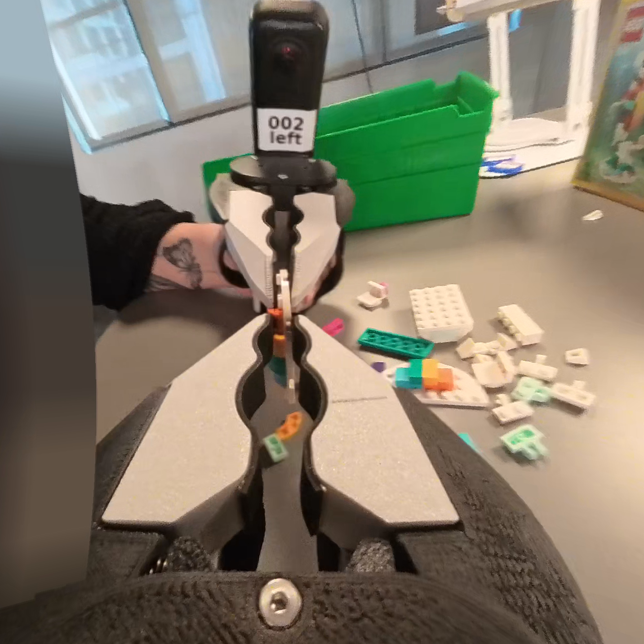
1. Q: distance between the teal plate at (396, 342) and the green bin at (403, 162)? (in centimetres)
About 20.4 centimetres apart.
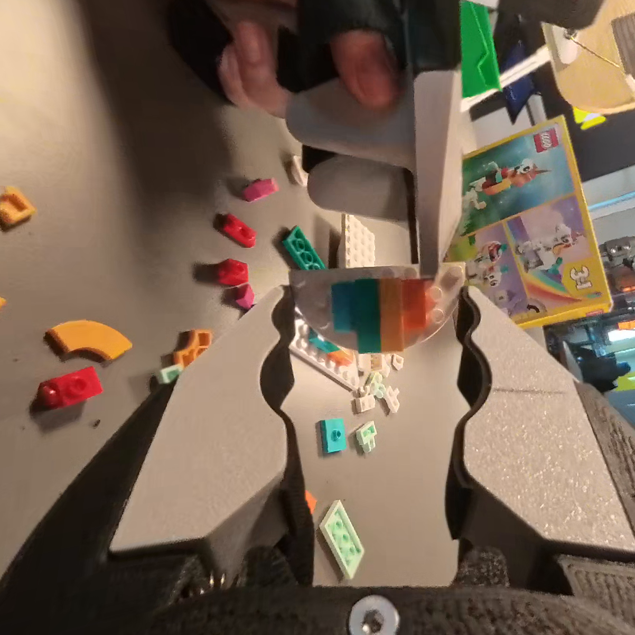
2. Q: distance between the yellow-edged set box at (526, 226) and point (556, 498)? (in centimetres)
About 38.3 centimetres apart.
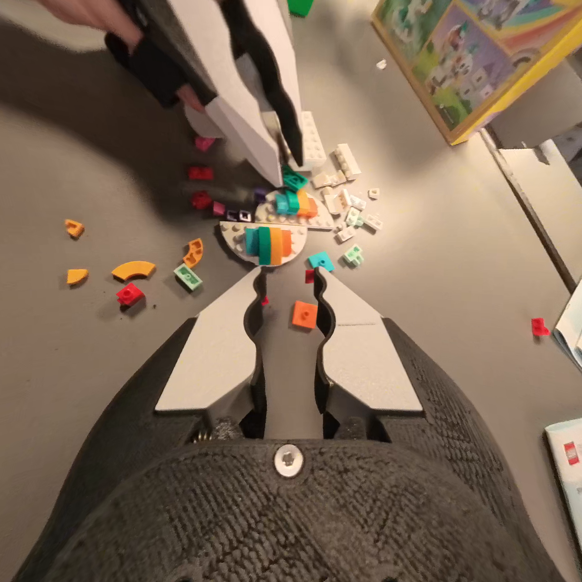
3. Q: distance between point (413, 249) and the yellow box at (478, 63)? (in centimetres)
About 20.0 centimetres apart.
